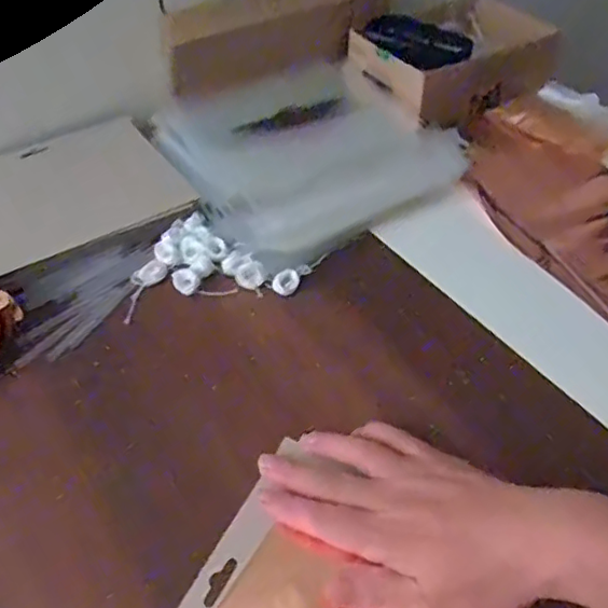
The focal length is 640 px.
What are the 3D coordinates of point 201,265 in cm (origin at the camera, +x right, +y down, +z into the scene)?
(-8.0, -3.0, 49.6)

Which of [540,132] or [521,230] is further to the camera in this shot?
[540,132]

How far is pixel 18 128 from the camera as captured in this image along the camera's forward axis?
1.948 feet

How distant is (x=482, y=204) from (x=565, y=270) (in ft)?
0.308

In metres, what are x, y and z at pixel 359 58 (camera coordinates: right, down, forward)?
(0.056, -0.248, 0.647)

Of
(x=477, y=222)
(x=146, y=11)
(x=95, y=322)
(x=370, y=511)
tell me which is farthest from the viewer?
(x=146, y=11)

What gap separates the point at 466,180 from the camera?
0.571m

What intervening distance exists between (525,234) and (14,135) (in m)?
0.467

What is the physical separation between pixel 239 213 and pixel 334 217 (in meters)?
0.079

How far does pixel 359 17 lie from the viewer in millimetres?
643

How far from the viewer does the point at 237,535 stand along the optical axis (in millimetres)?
358

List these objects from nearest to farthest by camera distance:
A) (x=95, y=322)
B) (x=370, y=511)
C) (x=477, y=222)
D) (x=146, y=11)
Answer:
(x=370, y=511), (x=95, y=322), (x=477, y=222), (x=146, y=11)

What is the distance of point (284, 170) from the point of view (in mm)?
568

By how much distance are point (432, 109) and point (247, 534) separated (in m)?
0.438

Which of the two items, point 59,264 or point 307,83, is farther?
point 307,83

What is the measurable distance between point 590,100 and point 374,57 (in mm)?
231

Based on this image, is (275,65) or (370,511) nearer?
(370,511)

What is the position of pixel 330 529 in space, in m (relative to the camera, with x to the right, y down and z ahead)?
(0.014, 0.123, 0.348)

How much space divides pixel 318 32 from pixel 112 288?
34.1 centimetres

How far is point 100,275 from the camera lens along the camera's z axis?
503 mm

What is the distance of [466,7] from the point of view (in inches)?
27.48

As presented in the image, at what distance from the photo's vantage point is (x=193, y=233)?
1.719 feet

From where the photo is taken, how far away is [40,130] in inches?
23.51
